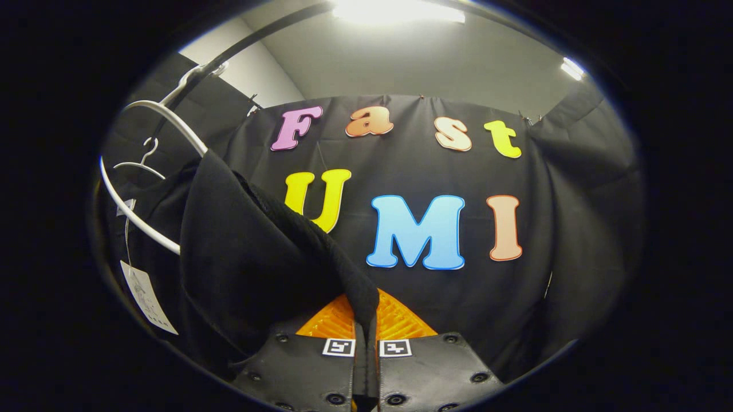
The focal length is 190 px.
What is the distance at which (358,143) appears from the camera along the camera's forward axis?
29.39 inches

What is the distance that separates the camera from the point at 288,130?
2.666ft

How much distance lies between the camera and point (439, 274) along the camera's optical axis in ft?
1.850

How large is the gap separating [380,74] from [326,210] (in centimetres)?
190.7

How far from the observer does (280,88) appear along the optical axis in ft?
4.836

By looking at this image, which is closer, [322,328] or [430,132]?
[322,328]

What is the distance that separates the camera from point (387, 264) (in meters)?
0.598

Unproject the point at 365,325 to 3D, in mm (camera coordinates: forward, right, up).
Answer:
(84, -2, -73)

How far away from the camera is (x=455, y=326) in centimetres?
49.9

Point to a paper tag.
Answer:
(148, 297)

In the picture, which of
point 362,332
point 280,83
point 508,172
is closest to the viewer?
point 362,332

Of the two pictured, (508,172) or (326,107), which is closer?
(508,172)

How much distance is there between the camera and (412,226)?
2.041 ft

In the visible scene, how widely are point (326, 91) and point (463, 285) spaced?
2510 mm

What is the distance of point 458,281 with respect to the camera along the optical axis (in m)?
0.546

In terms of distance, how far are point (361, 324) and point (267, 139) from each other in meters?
1.027

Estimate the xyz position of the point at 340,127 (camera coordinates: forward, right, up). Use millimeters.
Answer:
(788, -130, 446)

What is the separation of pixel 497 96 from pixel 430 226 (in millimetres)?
2160
